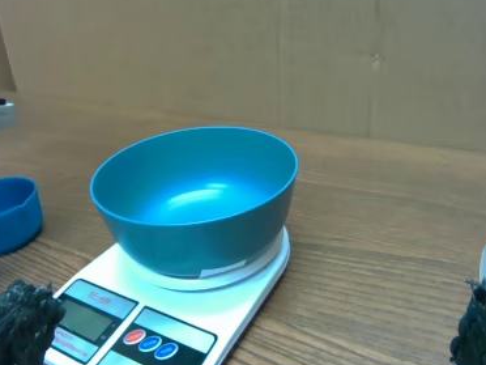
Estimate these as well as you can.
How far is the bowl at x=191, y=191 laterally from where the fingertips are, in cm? For the bowl at x=191, y=191: 7.2cm left.
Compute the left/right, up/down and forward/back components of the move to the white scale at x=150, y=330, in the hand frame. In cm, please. 8.0cm left, 17.0cm down and 14.9cm forward, relative to the hand.
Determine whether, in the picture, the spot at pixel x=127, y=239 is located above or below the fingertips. The spot at pixel x=127, y=239 appears above the fingertips in the picture.
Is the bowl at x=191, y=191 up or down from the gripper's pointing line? In gripper coordinates, pointing straight at the bowl at x=191, y=191 requires the gripper to move down.
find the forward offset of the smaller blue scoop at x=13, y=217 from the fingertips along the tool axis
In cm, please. Around 27.3cm forward.
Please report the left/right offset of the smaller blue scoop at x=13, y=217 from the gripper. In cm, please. For the smaller blue scoop at x=13, y=217: 24.4cm left.
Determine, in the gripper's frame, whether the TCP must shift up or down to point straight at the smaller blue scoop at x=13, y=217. To aim directly at the smaller blue scoop at x=13, y=217, the end effector must shift, in its own frame, down.
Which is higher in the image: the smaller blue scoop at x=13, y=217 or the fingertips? In the image, the smaller blue scoop at x=13, y=217 appears higher than the fingertips.
